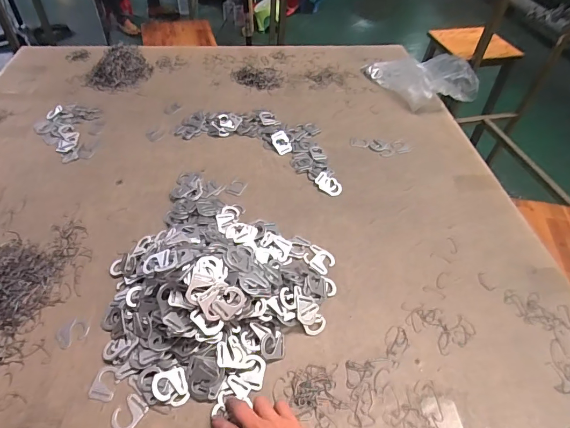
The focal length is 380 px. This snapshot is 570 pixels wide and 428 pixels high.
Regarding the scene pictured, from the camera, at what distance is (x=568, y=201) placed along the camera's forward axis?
149.2 centimetres

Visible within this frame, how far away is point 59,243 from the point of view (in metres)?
0.654

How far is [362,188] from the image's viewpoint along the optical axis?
0.793 meters

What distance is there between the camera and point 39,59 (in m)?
1.080

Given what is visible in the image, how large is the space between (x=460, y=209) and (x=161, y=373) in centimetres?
61.9

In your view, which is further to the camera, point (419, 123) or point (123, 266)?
point (419, 123)

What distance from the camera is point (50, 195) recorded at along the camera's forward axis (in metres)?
0.729

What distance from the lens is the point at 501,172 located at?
6.531ft

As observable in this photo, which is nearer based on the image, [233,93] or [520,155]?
[233,93]

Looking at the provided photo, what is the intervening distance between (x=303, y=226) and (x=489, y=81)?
149.2cm

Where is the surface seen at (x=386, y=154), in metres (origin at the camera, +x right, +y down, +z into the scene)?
(0.232, -0.137, 0.882)

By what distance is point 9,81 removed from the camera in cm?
99.0

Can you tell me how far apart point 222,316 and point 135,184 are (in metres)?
0.393

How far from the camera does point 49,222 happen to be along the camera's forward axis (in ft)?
2.242

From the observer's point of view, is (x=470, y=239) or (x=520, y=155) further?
(x=520, y=155)

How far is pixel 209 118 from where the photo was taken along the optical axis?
2.976ft

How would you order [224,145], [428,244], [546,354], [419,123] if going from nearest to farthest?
[546,354]
[428,244]
[224,145]
[419,123]

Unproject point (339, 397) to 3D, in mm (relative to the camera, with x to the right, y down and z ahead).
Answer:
(74, 249, 516)

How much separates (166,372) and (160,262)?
5.90 inches

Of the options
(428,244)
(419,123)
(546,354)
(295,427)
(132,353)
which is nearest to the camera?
(295,427)

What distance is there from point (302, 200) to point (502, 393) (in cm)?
44.9

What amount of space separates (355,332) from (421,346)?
0.319ft

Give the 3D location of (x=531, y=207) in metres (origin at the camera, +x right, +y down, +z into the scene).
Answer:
(0.645, -0.018, 1.023)
